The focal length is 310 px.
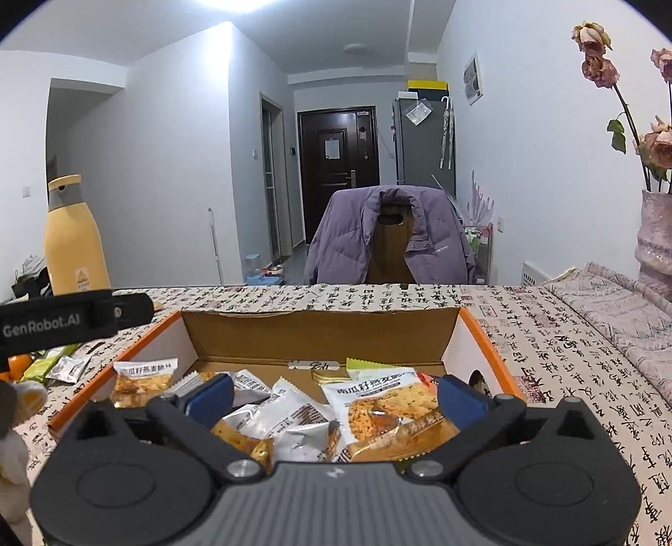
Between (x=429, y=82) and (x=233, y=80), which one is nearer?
(x=233, y=80)

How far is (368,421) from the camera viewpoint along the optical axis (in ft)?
0.499

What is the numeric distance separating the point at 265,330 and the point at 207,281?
2.775 metres

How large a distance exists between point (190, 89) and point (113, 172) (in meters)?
1.253

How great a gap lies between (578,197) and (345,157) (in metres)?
4.001

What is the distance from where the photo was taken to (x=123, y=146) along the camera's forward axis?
239.7 cm

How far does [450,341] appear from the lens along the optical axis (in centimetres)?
32.1

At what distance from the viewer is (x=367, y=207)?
1086 mm

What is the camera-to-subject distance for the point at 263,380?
12.97 inches

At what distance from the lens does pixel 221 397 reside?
11.2 cm

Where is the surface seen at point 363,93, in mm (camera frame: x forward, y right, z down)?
(3816, 387, -3073)

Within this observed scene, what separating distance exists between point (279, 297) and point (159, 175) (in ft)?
9.159

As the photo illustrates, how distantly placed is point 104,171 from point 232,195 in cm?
172.5

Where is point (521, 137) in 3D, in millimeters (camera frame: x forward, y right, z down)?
(1160, 893, -803)

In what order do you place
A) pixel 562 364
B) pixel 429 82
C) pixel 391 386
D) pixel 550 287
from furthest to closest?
pixel 429 82 > pixel 550 287 > pixel 562 364 > pixel 391 386

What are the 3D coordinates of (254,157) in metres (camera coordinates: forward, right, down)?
(2.906, -0.854, -1.513)

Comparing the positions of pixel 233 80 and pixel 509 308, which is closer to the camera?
pixel 509 308

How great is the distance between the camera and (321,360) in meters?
0.350

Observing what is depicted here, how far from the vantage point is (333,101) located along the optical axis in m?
3.923

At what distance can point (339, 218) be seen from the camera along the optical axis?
3.693 ft

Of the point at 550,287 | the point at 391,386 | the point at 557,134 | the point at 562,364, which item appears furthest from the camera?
the point at 557,134

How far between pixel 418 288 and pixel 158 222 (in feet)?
9.684

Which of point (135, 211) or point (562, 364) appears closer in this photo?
point (562, 364)
